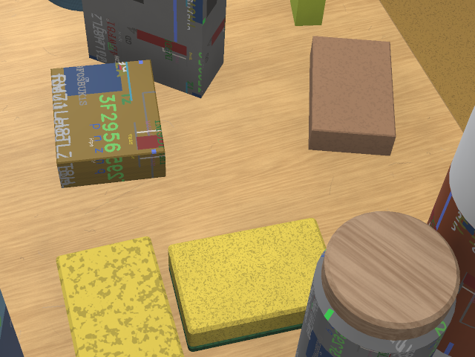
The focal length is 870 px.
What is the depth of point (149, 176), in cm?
58.7
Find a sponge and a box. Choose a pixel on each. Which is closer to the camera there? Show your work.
Sponge: at (245, 282), depth ≈ 51.6 cm
Box: at (351, 96), depth ≈ 61.3 cm
Comparison: 51.6 < 61.3
Closer to the camera: sponge
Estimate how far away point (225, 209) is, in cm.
57.8
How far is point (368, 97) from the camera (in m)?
0.613
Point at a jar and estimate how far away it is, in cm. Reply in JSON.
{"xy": [381, 290], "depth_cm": 38.4}
